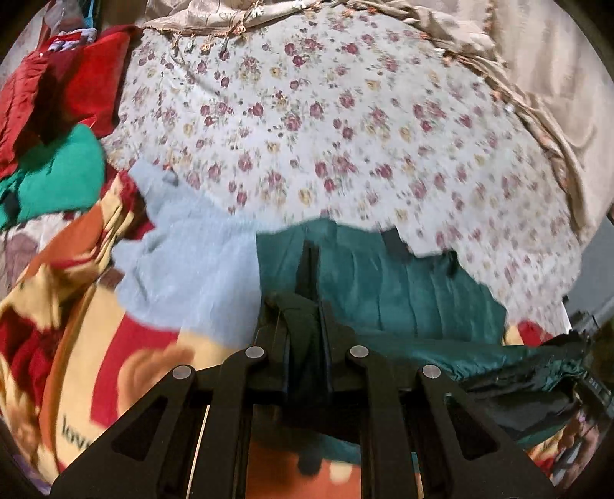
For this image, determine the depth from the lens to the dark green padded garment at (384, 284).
30.0 centimeters
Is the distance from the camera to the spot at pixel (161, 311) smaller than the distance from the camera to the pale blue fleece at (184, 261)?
yep
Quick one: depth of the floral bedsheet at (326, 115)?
36.0 centimeters
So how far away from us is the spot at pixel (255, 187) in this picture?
38.4 centimeters
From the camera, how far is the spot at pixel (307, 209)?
38.9 centimeters
